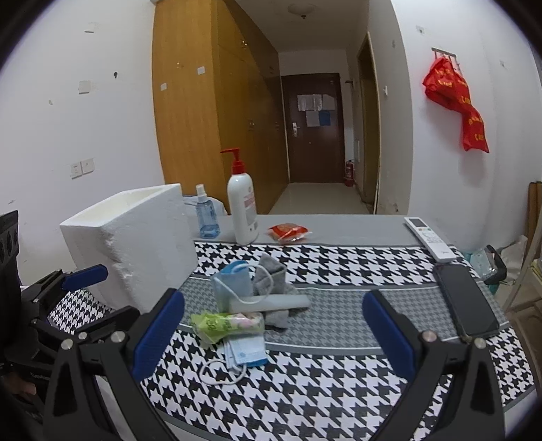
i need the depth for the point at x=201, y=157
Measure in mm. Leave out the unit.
1514
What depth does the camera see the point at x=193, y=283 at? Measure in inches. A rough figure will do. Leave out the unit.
14
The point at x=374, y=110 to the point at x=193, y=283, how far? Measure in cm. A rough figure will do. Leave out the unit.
276
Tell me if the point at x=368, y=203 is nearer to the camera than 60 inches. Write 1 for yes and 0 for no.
0
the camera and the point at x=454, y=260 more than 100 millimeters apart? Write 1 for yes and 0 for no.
1
